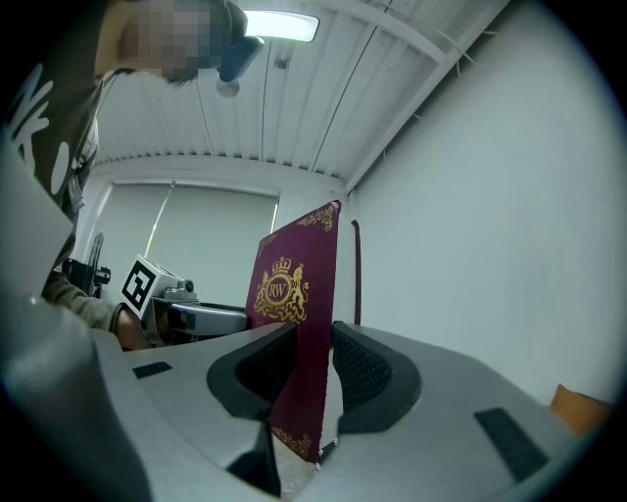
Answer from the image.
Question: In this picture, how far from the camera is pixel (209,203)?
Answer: 164 cm

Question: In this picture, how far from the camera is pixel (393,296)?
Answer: 116 cm

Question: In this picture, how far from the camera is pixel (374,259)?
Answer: 147 cm

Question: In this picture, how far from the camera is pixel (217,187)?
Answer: 169 cm

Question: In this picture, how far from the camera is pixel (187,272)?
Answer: 141 cm

